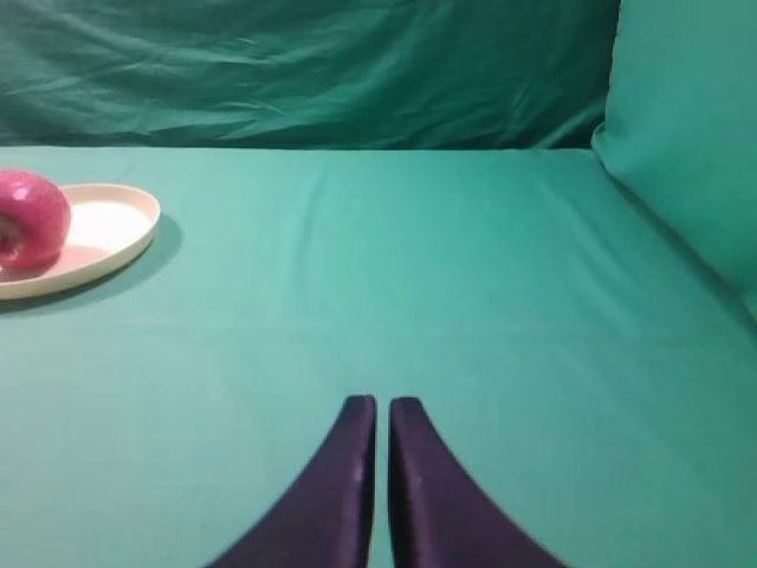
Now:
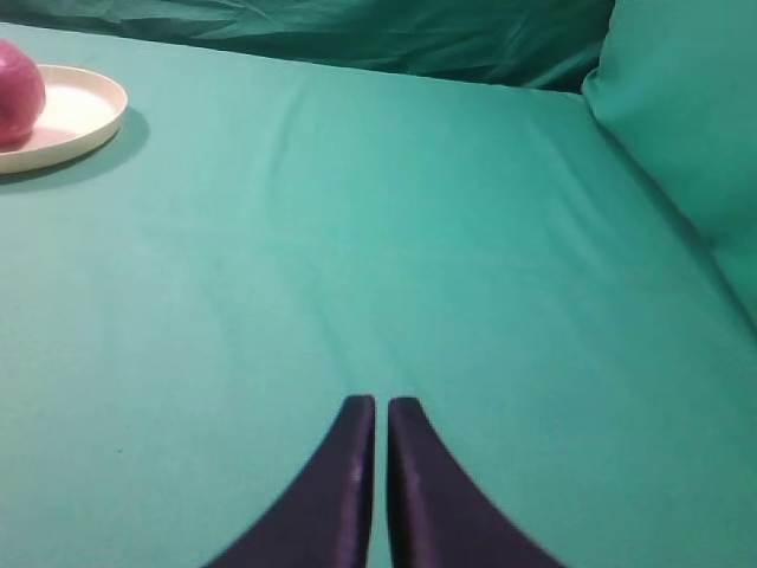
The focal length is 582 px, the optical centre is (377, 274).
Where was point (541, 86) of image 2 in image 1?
[550, 146]
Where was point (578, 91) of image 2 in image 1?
[589, 146]
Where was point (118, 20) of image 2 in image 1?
[148, 132]
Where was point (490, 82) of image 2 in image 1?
[500, 147]
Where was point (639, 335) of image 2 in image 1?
[675, 396]
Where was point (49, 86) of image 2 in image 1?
[83, 205]
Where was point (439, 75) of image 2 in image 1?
[450, 146]
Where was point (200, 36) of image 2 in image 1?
[224, 137]
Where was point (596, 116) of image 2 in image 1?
[608, 170]
